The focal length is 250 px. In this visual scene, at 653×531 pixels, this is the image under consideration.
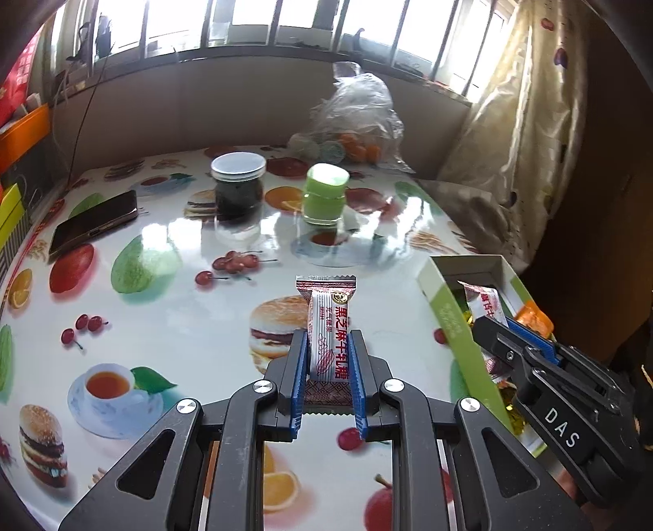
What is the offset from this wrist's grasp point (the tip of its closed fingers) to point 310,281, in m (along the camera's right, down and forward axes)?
(-0.007, -0.031, 0.007)

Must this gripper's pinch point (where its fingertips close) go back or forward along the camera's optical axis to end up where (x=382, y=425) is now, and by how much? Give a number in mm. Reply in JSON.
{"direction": "back", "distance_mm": 67}

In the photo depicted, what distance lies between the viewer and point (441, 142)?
1.994ft

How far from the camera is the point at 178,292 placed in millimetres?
213

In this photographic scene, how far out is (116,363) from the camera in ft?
0.497

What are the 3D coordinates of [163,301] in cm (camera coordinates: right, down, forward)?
(-15.4, 2.5, 20.3)

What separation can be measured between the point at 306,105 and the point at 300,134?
0.110 m

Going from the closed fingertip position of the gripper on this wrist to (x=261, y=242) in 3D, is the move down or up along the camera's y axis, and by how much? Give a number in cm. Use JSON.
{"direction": "up", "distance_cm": 7.1}

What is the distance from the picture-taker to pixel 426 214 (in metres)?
0.388

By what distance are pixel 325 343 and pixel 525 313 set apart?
27.4 centimetres

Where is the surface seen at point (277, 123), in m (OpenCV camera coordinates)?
(-0.102, -0.327, 0.467)

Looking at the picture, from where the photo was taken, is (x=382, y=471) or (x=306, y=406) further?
(x=382, y=471)

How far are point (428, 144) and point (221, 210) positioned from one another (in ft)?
1.976

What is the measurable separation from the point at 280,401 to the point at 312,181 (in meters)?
0.253

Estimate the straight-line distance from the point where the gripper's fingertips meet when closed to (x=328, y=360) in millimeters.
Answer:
23

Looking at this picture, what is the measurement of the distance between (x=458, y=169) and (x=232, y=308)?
70.9 centimetres

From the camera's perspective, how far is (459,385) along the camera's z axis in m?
0.199

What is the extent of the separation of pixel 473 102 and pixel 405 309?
0.715 meters

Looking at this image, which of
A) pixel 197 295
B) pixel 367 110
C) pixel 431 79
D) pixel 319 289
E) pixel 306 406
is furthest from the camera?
pixel 431 79

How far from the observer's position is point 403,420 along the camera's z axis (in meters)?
0.060

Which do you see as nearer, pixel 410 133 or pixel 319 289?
pixel 319 289

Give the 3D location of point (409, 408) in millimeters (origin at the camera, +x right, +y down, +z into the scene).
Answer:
(26, 40, 65)

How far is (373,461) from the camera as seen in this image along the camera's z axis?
0.149 metres

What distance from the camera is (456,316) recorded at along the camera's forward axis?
0.217 meters

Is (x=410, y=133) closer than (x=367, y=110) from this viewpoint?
No

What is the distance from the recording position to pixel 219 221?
0.945 ft

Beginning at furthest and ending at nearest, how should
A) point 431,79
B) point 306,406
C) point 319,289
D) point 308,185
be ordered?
1. point 431,79
2. point 308,185
3. point 319,289
4. point 306,406
